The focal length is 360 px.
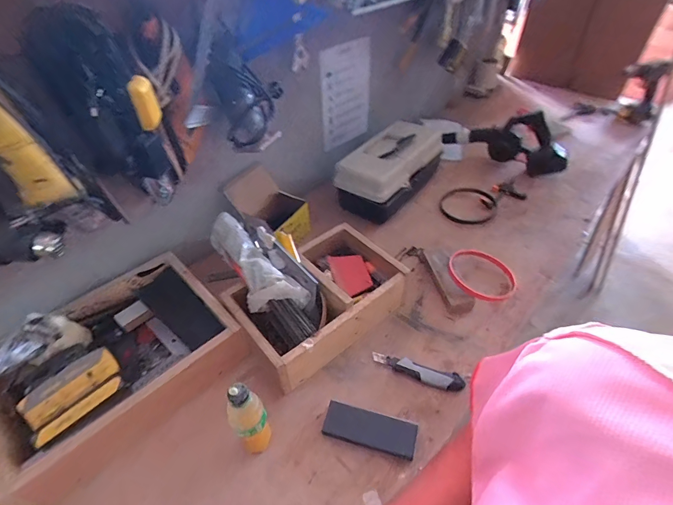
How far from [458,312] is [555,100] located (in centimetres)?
121.4

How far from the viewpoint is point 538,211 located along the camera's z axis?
1.054m

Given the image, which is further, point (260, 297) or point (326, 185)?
point (326, 185)

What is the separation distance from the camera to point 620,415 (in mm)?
176

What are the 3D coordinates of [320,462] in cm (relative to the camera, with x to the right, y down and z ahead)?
(-2.6, 35.8, 61.8)

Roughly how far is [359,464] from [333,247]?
0.455 m

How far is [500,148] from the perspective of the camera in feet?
3.918

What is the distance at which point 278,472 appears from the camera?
0.604 metres

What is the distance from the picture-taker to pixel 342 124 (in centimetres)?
113.0

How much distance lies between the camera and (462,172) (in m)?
1.251

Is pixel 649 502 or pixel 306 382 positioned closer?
pixel 649 502

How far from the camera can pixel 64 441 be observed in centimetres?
58.5

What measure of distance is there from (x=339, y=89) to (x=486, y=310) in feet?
2.353

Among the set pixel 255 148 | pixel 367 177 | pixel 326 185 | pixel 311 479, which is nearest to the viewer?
pixel 311 479

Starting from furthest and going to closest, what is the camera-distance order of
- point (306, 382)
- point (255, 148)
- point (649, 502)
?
1. point (255, 148)
2. point (306, 382)
3. point (649, 502)

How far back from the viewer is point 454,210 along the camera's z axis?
3.434 ft

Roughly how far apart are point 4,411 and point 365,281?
0.705 meters

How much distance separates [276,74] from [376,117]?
80.0 cm

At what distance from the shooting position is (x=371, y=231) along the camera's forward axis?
3.574 feet

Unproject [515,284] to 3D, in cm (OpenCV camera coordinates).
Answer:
(44.1, 7.8, 89.2)

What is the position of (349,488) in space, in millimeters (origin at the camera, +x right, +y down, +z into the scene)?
(22, 384, 590)

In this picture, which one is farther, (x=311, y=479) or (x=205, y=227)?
(x=205, y=227)

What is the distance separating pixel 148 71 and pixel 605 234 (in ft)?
7.310
